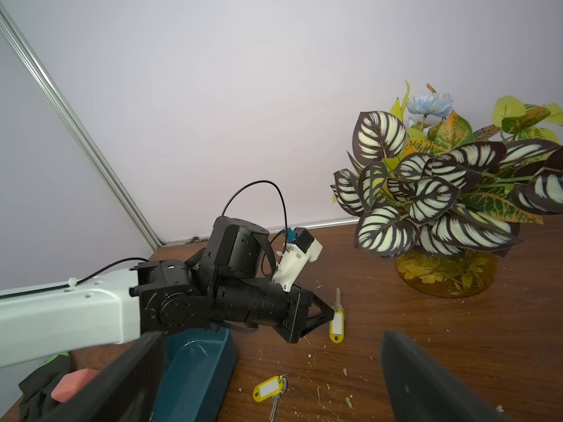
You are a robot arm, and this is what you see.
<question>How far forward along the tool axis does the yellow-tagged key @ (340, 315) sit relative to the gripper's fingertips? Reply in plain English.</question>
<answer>The yellow-tagged key @ (340, 315) is 23.2 centimetres ahead.</answer>
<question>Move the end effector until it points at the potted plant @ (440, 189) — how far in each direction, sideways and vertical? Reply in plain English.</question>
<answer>15.4 centimetres right and 1.0 centimetres up to line up with the potted plant.</answer>
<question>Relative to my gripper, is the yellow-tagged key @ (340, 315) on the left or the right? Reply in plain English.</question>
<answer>Right, I think.</answer>
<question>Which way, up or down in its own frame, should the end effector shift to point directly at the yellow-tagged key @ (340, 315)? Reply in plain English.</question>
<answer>For pointing at the yellow-tagged key @ (340, 315), the required vertical shift in the gripper's own frame is down.</answer>
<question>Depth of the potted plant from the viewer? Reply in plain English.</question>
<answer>The potted plant sits about 21.4 centimetres away.</answer>
